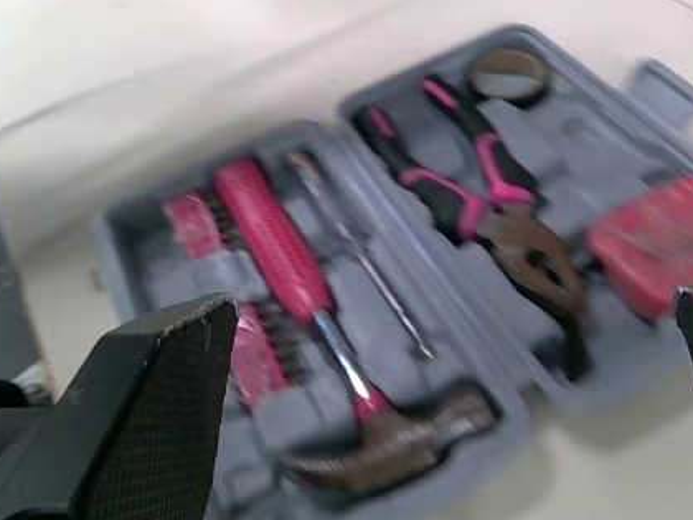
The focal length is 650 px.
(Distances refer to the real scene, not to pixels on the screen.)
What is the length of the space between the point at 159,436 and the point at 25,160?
1.191 ft

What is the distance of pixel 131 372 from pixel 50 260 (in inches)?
11.55

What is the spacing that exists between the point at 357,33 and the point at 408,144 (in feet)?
0.40

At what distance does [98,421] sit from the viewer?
2.53 inches

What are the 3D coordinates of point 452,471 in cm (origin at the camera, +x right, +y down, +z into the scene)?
(3.6, 7.0, 21.4)

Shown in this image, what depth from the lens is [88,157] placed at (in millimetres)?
377

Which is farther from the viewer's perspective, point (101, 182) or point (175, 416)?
point (101, 182)

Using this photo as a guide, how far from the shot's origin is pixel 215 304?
99mm

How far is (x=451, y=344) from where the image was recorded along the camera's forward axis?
24.5cm

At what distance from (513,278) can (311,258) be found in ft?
0.29

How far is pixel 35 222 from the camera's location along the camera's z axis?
0.35 m

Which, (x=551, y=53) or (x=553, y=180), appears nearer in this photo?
(x=553, y=180)

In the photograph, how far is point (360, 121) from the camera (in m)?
0.33

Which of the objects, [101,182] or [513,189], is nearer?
[513,189]

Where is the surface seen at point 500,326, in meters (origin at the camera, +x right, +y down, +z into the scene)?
(0.059, 0.025, 0.243)

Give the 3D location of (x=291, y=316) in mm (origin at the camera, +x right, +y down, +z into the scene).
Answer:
(-22, 23, 272)

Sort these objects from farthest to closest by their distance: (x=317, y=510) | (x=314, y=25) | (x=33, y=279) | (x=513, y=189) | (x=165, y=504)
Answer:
(x=314, y=25) → (x=33, y=279) → (x=513, y=189) → (x=317, y=510) → (x=165, y=504)

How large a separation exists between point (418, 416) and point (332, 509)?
43mm

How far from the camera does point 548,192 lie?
28.1 centimetres

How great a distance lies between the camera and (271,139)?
32.8 cm

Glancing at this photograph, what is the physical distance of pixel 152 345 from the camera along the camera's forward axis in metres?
0.07

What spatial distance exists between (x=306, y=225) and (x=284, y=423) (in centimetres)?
10.1

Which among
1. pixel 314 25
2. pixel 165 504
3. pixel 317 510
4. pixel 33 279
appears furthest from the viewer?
pixel 314 25
